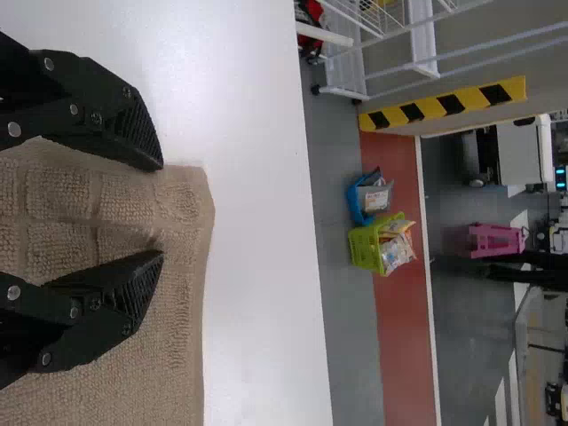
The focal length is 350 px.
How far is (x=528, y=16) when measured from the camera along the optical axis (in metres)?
1.43

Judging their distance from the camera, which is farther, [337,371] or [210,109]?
[337,371]

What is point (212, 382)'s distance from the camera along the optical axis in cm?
22.8

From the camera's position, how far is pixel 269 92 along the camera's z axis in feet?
0.90

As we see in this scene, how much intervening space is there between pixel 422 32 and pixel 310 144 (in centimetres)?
65.4

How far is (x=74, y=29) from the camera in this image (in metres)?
0.17

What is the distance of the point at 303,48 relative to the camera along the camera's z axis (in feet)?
4.76

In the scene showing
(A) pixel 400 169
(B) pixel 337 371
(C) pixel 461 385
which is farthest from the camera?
(C) pixel 461 385

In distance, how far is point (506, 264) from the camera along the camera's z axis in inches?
167.71

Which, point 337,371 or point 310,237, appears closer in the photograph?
point 310,237

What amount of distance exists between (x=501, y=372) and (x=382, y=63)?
4664mm

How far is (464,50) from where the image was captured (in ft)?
4.23

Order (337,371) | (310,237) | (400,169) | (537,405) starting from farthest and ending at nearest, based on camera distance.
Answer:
1. (537,405)
2. (400,169)
3. (337,371)
4. (310,237)

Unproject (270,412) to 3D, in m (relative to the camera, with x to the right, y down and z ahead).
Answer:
(-0.010, 0.155, 0.265)

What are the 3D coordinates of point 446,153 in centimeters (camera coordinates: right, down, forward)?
(149.8, -51.9, 318.2)

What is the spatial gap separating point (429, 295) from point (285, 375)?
2763 millimetres

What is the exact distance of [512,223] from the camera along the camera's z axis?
559.2 cm

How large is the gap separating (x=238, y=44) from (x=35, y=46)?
131 millimetres

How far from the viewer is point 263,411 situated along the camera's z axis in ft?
0.85

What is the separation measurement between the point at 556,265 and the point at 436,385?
1868 mm

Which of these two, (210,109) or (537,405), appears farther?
(537,405)

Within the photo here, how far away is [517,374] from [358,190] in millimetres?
5395

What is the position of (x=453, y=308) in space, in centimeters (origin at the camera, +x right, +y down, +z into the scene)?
(156.8, 91.0, 318.5)
